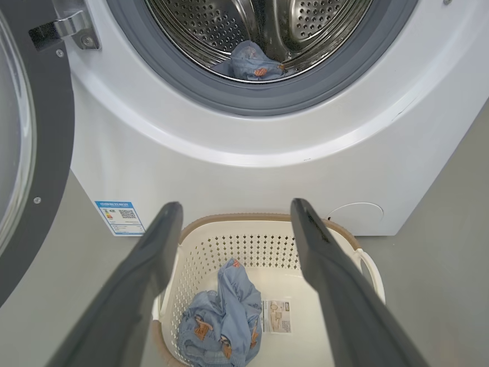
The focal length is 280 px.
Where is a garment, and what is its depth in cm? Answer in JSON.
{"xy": [222, 322], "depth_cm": 38.3}
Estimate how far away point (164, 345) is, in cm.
31.0
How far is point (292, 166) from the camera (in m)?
0.414
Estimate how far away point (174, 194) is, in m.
0.456
